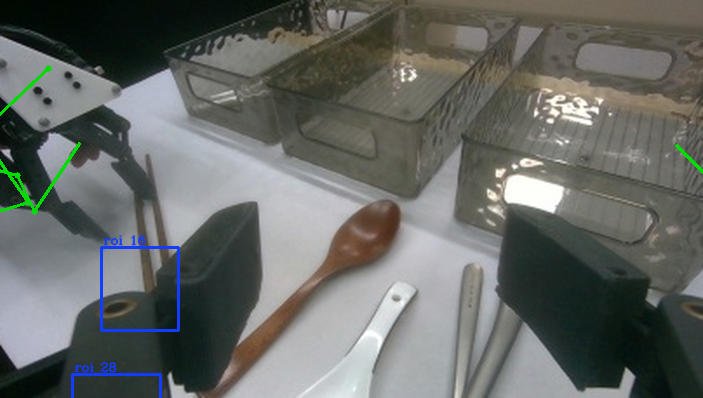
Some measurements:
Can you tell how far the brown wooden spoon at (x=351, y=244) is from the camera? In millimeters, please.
roughly 271mm

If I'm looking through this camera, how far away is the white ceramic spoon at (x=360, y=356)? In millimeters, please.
roughly 211mm

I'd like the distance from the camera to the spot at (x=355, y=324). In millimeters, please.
roughly 242mm

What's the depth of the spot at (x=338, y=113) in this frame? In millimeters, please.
roughly 304mm

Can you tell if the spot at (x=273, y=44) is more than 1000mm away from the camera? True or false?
false

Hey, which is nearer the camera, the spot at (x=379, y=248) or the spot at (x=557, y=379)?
the spot at (x=557, y=379)

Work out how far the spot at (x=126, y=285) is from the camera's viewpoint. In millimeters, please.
roughly 276mm

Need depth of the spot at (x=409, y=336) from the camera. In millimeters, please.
roughly 232mm

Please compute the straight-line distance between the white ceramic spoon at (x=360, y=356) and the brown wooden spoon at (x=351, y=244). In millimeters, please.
roughly 82mm

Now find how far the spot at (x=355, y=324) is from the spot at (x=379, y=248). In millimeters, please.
roughly 57mm

